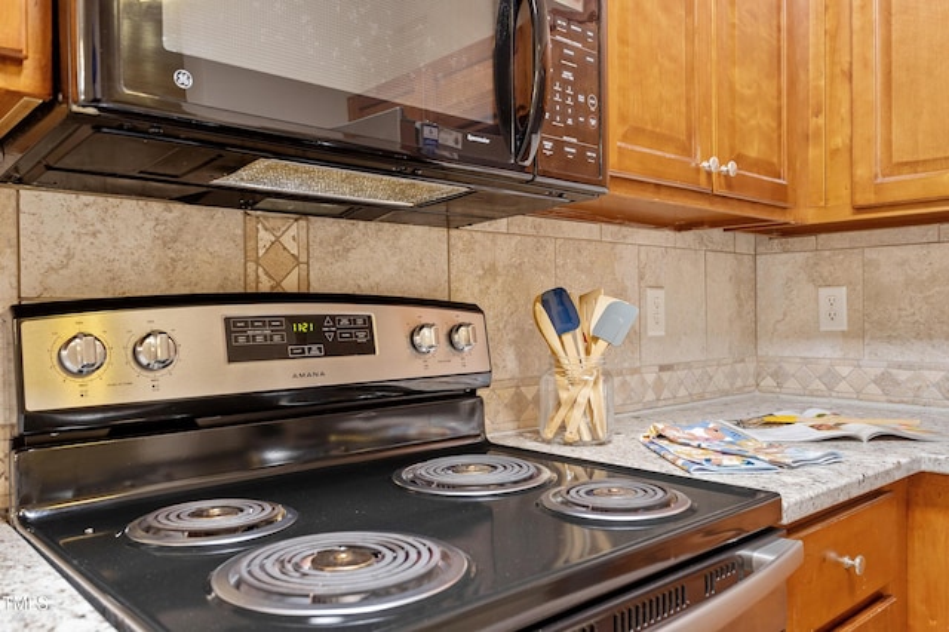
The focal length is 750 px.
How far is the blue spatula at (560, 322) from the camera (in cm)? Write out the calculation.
Opposite edges: (545, 291), (579, 359)
True span ≈ 13.3 cm
Apparent span = √((579 - 545)² + (359 - 291)²) = 76 px
Depth = focal length × true span / apparent span = 750 × 13.3 / 76 = 131.2 cm
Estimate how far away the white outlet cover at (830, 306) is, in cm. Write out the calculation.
Opposite edges: (832, 286), (832, 331)
True span ≈ 11.9 cm
Apparent span = 331 - 286 = 45 px
Depth = focal length × true span / apparent span = 750 × 11.9 / 45 = 198.3 cm
